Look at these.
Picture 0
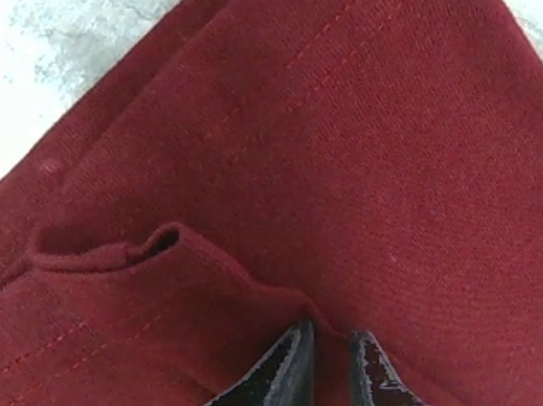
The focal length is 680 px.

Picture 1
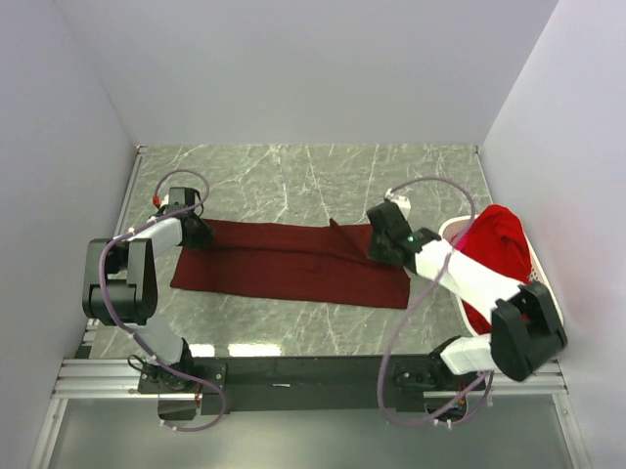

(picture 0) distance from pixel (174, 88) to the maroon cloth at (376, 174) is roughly 44mm
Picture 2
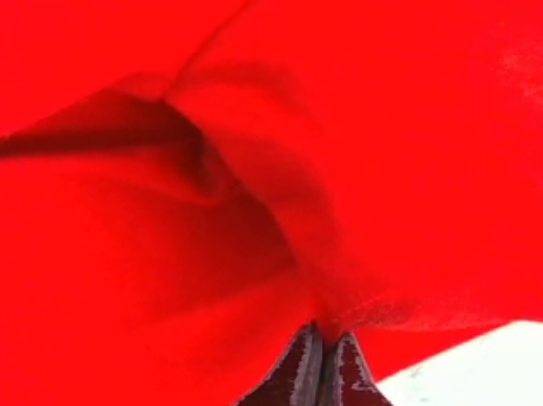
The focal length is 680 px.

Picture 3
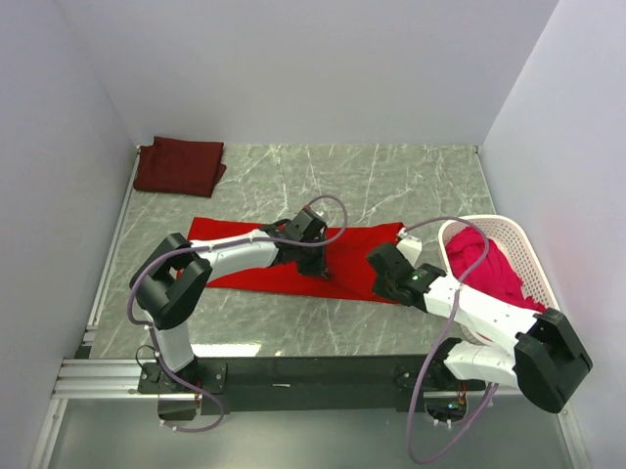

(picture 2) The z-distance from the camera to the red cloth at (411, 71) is 154mm.
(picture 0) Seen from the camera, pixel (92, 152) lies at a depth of 130mm.
